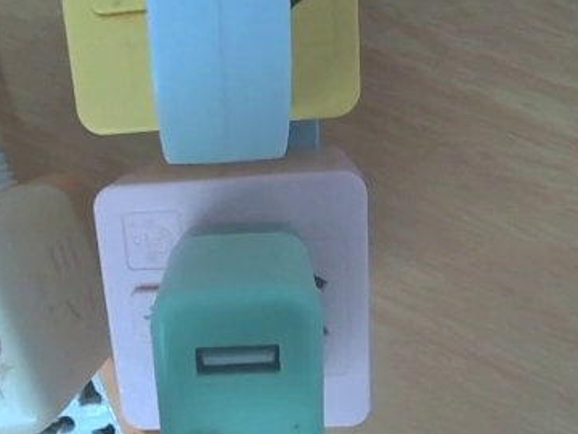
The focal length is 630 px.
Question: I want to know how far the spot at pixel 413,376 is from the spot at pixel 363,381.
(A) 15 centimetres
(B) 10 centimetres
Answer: B

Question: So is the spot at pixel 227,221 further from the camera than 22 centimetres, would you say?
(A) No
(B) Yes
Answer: A

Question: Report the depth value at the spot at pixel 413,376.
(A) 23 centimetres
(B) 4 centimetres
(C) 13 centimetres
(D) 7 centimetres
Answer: A

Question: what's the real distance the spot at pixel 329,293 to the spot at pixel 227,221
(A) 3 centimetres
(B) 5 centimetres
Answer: A

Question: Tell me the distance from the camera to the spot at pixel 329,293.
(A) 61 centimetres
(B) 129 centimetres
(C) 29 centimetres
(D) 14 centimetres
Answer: D

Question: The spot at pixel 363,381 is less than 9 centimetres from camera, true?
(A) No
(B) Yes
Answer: A

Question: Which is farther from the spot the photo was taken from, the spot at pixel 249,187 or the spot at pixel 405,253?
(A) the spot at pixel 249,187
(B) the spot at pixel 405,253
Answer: B

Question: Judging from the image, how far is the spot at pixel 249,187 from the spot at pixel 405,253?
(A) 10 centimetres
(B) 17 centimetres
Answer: A

